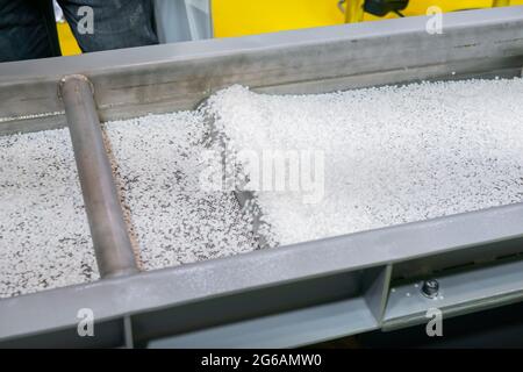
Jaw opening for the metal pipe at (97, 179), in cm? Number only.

5.7

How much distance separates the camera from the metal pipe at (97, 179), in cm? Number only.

160.7

